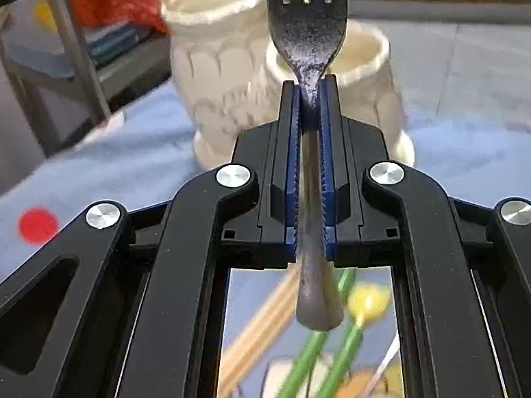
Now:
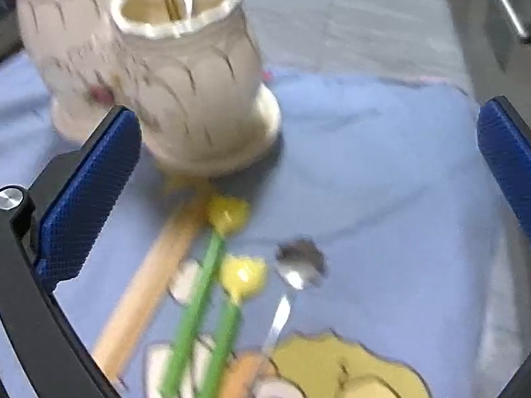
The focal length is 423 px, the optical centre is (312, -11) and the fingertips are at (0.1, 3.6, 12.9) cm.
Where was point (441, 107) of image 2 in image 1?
out of view
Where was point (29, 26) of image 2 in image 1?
[185, 71]
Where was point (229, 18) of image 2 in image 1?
[379, 73]
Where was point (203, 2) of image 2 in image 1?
[354, 56]
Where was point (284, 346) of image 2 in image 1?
[397, 366]
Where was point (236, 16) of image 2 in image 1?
[384, 71]
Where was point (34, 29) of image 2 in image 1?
[190, 74]
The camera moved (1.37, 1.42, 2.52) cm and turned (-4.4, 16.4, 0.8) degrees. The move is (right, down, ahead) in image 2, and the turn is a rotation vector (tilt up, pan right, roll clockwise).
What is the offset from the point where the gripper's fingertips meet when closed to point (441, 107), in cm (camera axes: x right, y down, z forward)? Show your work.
In image 1: out of view, so can't triangulate
Estimated depth ≈ 31.0 cm
Right of the camera ≈ 10.1 cm
Down from the camera ≈ 9.2 cm
Offset = (right, down, depth) - fingertips = (10.1, 9.2, 31.0) - (0.1, 3.6, 12.9) = (10.0, 5.6, 18.1) cm
Between the fingers? no
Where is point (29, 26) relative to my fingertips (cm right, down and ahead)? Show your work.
In image 1: (185, 71)
Lens distortion: too large to triangulate
Estimated depth ≈ 21.9 cm
Right of the camera ≈ -17.5 cm
Down from the camera ≈ 2.3 cm
Offset = (right, down, depth) - fingertips = (-17.5, 2.3, 21.9) - (0.1, 3.6, 12.9) = (-17.6, -1.3, 9.0) cm
Between the fingers? no
